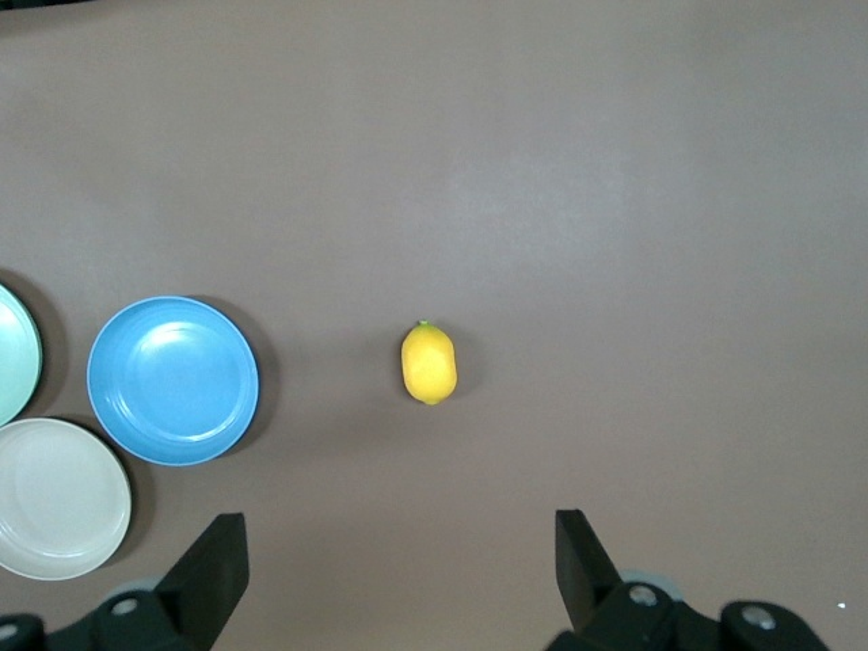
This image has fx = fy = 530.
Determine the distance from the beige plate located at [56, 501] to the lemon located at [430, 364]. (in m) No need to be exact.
about 0.50 meters
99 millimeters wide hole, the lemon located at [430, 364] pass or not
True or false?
true
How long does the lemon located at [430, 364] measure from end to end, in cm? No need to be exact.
about 9 centimeters
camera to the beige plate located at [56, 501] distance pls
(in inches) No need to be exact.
about 25 inches
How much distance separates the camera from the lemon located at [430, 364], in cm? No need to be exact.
about 56 centimeters
